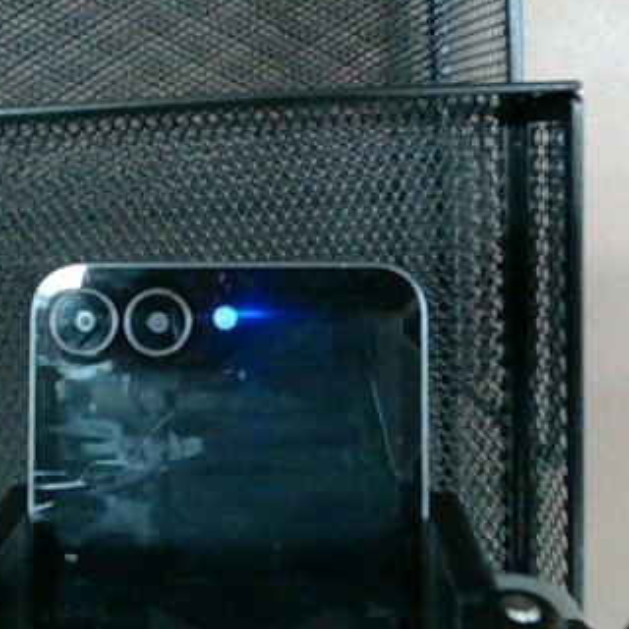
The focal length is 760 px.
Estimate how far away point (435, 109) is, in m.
0.165
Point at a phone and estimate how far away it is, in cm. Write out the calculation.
Position in the image: (230, 466)
Edges: (30, 487), (427, 487)
Size in pixels = 427 − 30 = 397 px
Physical size ≈ 7.3 cm
Depth = focal length × physical size ÷ size in pixels = 760 × 7.3 ÷ 397 = 14.0 cm
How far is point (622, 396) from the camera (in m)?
0.322
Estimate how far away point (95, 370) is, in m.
0.141
